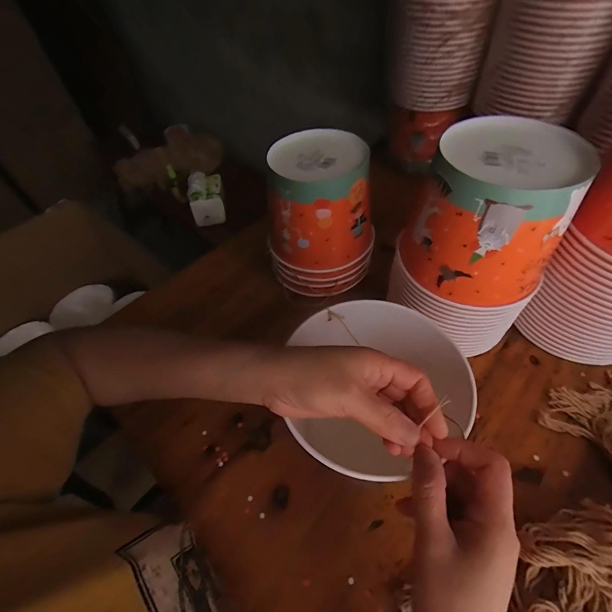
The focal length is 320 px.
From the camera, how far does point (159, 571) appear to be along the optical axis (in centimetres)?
21.1

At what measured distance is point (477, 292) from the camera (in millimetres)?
333

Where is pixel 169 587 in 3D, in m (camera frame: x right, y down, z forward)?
(-0.088, 0.182, 0.209)

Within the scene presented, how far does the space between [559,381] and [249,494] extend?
393mm

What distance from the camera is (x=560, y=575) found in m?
0.26

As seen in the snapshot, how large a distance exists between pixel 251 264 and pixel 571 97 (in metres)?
0.54

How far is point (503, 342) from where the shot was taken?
1.434 ft

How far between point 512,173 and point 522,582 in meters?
0.34

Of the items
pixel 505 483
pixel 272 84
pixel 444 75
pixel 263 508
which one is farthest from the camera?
pixel 272 84

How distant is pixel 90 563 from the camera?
0.19m

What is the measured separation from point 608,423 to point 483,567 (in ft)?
0.96

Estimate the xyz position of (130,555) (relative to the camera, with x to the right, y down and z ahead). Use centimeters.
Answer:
(-11.2, 15.9, 20.7)

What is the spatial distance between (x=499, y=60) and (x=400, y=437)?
0.62 metres

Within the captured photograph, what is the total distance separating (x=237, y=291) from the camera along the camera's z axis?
54.0 cm

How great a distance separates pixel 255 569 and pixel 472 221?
38.3 centimetres

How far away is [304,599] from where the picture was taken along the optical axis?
0.965ft

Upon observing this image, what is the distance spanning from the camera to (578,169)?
0.914 ft

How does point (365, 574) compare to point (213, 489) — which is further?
point (213, 489)

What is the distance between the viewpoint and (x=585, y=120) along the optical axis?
48.8 cm

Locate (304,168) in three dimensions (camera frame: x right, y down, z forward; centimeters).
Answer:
(-0.2, -17.4, 41.1)

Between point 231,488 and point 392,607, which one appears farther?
point 231,488

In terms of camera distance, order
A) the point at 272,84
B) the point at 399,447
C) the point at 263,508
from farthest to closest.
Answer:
the point at 272,84
the point at 263,508
the point at 399,447

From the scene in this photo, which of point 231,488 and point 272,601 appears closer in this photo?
point 272,601
